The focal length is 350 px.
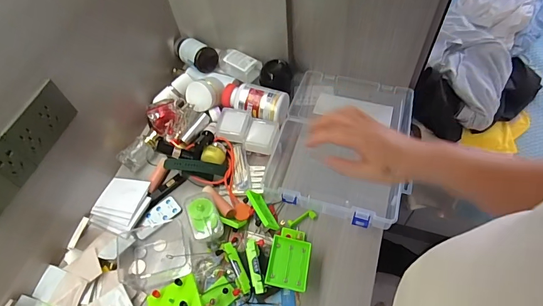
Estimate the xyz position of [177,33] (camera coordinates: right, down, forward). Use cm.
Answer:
(-20.5, -26.1, 77.4)

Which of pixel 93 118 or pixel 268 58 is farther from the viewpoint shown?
pixel 268 58

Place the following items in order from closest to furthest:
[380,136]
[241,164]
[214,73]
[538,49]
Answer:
[380,136], [241,164], [214,73], [538,49]

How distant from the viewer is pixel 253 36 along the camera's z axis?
0.733 m

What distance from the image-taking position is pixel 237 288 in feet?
1.753

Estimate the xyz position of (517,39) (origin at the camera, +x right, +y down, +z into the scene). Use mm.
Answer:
(736, -339, 1058)

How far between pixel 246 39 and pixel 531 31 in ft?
2.980

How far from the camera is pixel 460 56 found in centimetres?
89.4

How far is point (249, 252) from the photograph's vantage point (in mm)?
538

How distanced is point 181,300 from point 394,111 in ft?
1.709

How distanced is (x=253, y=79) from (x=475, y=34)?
2.004 ft

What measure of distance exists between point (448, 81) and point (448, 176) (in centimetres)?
56.7

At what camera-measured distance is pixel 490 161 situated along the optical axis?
15.71 inches

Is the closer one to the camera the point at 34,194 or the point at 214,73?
the point at 34,194

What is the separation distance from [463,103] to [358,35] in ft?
1.126

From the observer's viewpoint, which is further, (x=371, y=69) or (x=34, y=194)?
(x=371, y=69)

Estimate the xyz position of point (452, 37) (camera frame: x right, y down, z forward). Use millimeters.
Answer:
(463, -296, 905)

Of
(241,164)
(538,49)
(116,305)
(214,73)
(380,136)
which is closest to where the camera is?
(380,136)

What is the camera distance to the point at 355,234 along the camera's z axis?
1.918 feet

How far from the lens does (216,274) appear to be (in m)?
0.549

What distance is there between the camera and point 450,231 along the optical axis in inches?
49.32

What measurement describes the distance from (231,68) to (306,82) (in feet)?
0.540

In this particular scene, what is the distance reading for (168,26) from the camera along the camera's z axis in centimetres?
74.7
